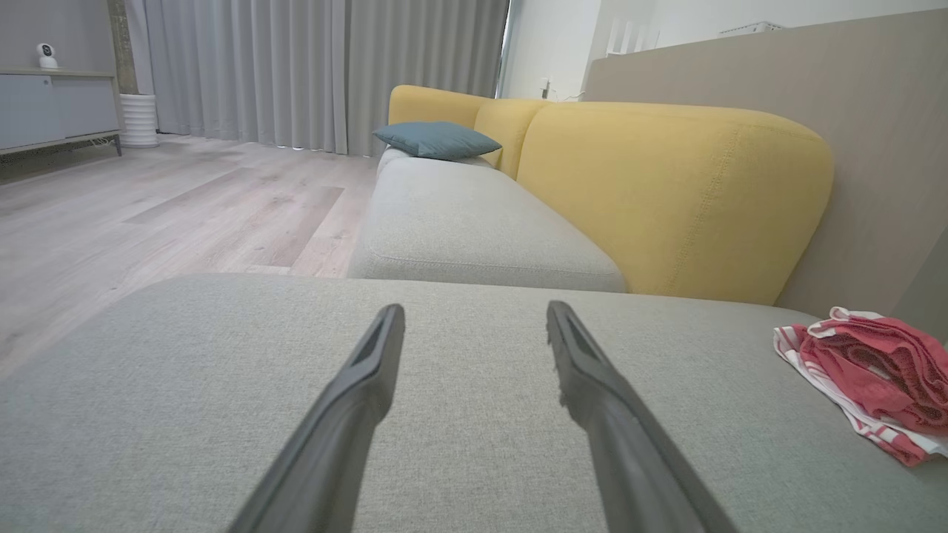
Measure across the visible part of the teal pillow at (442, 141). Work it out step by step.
Actual size ≈ 55.0 cm
Edges: (383, 141), (494, 141)
Apparent size = 494 - 383 = 111 px
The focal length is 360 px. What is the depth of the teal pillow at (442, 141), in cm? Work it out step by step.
Distance = focal length * actual size / apparent size = 360 * 55.0 / 111 = 178.4 cm
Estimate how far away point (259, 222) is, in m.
1.57
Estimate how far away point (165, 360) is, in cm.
29.2
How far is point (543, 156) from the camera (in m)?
1.36
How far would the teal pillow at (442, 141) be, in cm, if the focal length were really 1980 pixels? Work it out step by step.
Distance = focal length * actual size / apparent size = 1980 * 55.0 / 111 = 981.1 cm
